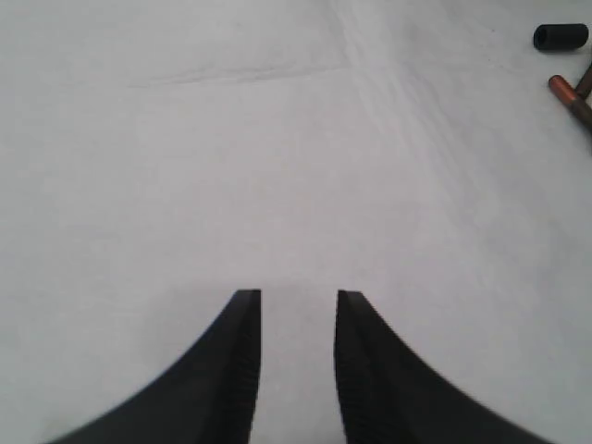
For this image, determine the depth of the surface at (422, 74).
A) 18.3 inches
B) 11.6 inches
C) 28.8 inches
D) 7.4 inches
B)
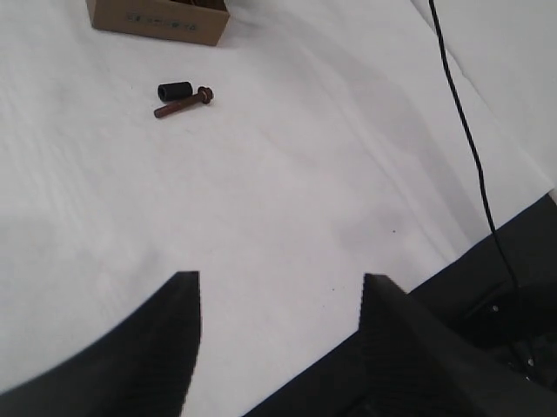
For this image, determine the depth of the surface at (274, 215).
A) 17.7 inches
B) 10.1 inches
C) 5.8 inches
A)
